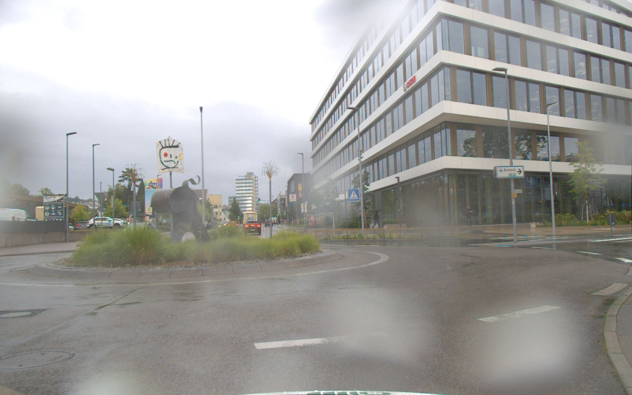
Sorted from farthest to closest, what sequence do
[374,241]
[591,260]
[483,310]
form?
[374,241] → [591,260] → [483,310]

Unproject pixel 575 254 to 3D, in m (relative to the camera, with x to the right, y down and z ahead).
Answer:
(7.80, 1.76, 16.28)

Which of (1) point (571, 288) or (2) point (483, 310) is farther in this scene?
(1) point (571, 288)

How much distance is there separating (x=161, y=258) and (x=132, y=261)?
0.79 meters

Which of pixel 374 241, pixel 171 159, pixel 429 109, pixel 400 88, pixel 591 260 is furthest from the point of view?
pixel 400 88

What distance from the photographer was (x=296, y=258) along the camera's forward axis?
15.4 metres

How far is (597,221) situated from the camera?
126 feet

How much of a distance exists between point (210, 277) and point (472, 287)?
6143mm

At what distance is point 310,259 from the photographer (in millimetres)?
15149

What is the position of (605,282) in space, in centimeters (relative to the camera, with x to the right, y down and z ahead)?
(530, 157, 991)

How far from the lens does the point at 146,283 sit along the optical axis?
12.1 m

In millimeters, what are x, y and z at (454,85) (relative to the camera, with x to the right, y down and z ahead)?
(11844, -9196, 47154)

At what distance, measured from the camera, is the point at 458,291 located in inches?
366

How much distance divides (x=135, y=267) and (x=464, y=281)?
8.87 metres

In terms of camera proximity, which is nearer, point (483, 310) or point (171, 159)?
point (483, 310)

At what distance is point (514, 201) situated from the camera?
53918 mm

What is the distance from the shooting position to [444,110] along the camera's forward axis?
45630 mm

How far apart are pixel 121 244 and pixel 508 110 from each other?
43324mm

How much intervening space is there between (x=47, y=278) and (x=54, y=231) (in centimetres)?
2995

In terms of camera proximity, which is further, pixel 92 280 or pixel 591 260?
pixel 591 260

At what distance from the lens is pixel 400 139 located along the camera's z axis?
192ft

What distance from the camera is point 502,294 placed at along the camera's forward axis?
8664 millimetres

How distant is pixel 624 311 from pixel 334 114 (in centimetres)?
2807
